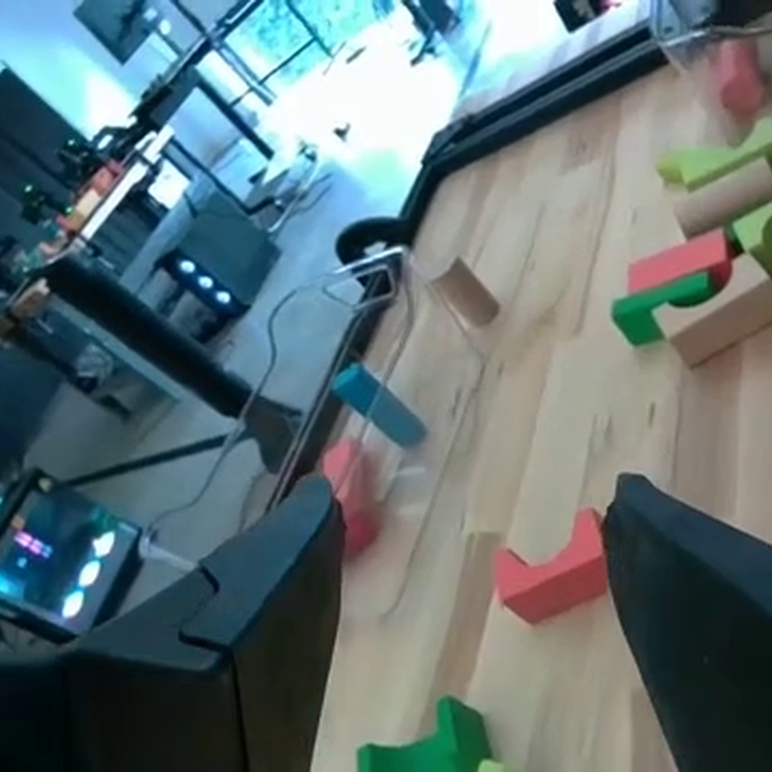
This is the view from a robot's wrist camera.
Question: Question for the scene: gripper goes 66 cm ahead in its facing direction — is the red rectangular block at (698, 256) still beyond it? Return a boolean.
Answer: False

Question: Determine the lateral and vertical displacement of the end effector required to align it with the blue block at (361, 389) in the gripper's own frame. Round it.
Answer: Left by 4 cm; down by 11 cm

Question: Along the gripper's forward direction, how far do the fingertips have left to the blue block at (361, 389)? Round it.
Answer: Roughly 37 cm

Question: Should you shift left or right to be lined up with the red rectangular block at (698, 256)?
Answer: Right

